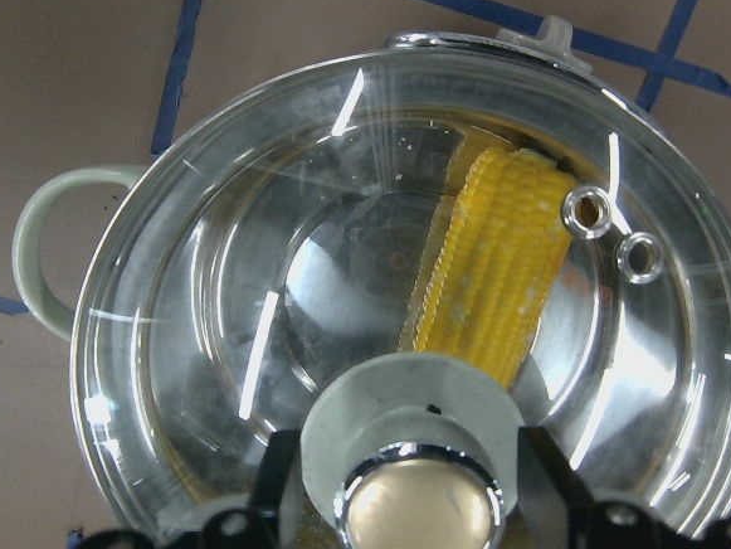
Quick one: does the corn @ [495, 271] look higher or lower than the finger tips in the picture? higher
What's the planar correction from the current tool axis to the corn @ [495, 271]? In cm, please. 4.0 centimeters to the right, 3.9 centimeters up
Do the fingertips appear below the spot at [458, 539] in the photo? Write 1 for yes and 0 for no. 0
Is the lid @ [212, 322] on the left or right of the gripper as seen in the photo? left
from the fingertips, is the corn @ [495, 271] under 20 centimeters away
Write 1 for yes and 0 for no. 1
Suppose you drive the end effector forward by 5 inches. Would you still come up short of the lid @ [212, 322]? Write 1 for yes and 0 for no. 0
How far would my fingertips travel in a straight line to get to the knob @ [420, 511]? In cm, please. 1.5 centimeters
